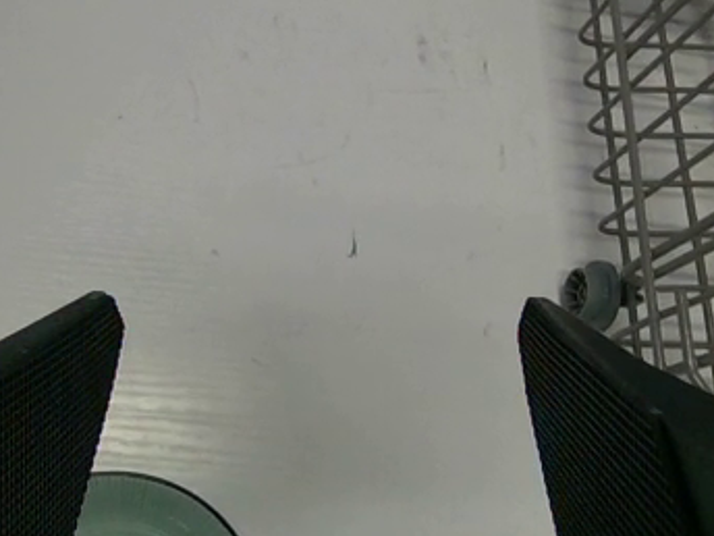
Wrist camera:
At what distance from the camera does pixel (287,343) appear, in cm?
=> around 38.8cm
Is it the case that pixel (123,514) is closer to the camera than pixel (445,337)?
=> yes
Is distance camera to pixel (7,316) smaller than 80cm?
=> yes
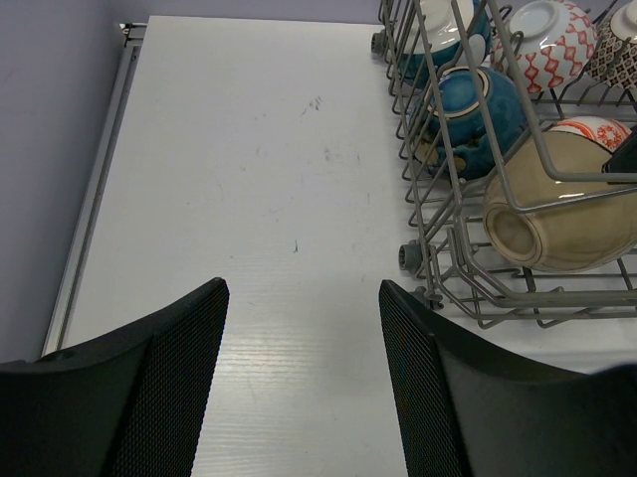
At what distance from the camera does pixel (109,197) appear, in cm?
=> around 44.8cm
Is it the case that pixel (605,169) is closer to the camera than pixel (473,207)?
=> yes
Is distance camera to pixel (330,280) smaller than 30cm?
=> no
